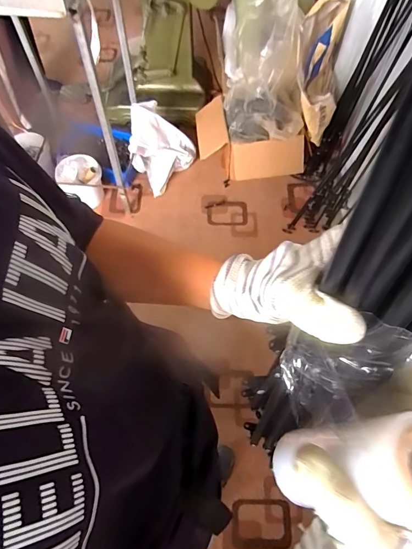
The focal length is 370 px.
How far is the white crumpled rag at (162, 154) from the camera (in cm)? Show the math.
Endpoints: (132, 104), (190, 166)
True size ≈ 39.4 cm
Size in the image = √((190 − 132)² + (166 − 104)²) = 85 px
Distance = focal length × true size ÷ size in the image = 370 × 39.4 ÷ 85 = 171.5 cm
